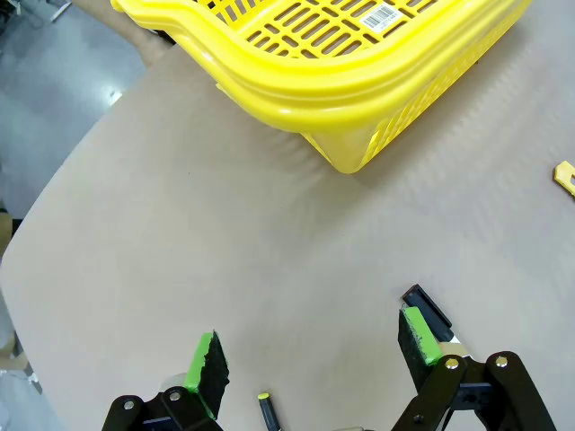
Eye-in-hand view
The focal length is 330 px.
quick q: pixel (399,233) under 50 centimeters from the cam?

yep

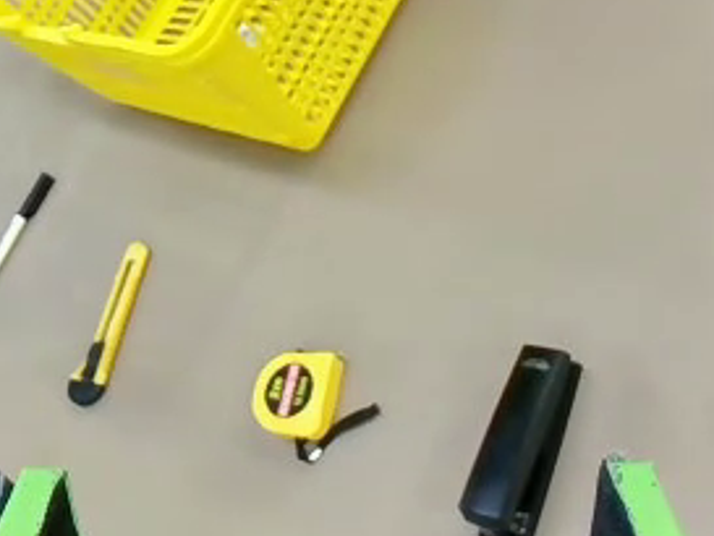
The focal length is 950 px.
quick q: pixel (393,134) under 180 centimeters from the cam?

yep

